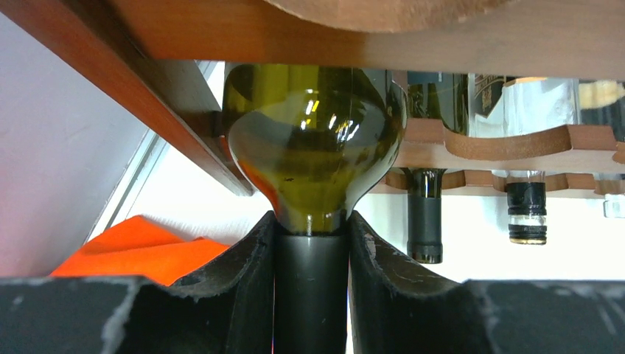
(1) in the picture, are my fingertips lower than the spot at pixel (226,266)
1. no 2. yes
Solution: 1. no
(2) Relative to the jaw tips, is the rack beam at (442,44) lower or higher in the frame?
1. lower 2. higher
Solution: 2. higher
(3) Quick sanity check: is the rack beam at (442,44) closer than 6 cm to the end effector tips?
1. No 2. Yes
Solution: 1. No
